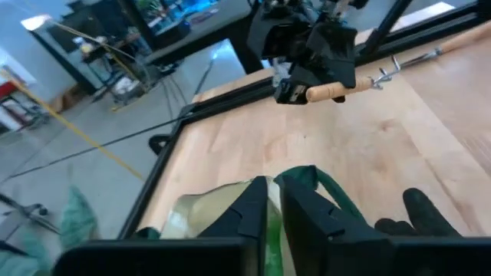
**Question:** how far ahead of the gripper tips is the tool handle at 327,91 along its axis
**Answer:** 16.3 cm along the approach axis.

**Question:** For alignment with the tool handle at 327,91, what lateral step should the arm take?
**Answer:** Should be 7.2 cm right.

